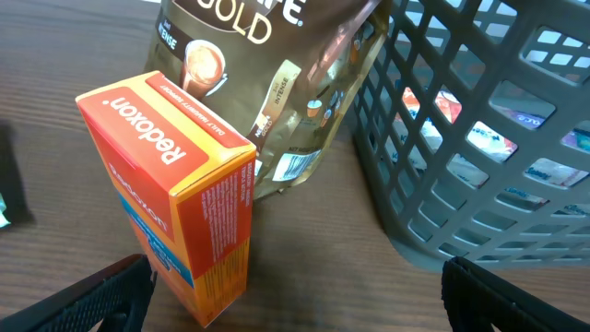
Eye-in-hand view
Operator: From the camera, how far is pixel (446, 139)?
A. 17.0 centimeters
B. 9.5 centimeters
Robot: A. 17.0 centimeters
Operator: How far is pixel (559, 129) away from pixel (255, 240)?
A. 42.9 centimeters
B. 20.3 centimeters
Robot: B. 20.3 centimeters
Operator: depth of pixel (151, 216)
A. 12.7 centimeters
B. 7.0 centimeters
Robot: A. 12.7 centimeters
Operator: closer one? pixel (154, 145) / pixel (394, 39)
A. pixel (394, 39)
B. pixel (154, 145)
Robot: B. pixel (154, 145)
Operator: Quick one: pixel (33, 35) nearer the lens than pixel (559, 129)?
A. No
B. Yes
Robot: A. No
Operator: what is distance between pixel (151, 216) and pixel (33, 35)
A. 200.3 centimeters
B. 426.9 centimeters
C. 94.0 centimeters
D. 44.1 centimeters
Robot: D. 44.1 centimeters
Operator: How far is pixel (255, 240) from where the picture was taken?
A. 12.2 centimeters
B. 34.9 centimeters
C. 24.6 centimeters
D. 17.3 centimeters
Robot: C. 24.6 centimeters
